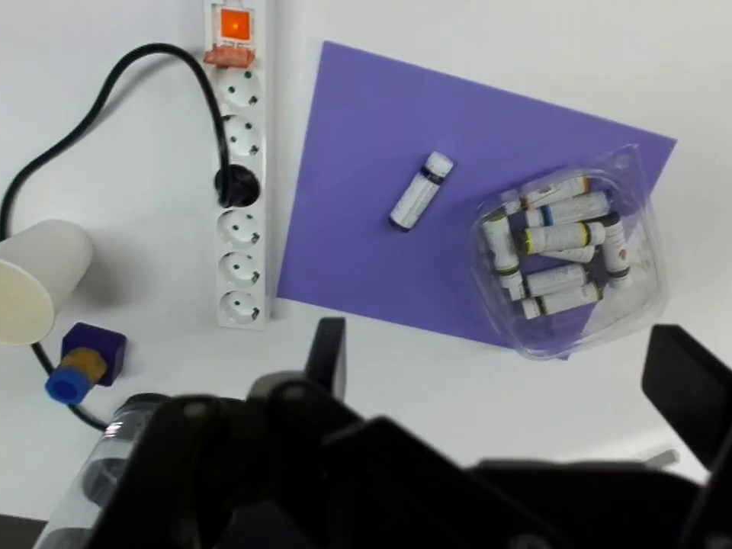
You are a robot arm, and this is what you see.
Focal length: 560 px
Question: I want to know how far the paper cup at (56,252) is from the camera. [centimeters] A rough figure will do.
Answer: 51 cm.

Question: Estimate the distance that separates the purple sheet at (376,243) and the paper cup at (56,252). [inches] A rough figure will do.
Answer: 11 in.

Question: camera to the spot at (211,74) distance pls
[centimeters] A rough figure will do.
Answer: 45 cm.

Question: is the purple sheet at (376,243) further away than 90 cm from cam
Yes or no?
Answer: No.

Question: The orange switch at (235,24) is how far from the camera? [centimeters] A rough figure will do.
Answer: 43 cm.

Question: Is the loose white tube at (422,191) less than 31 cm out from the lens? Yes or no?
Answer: No.

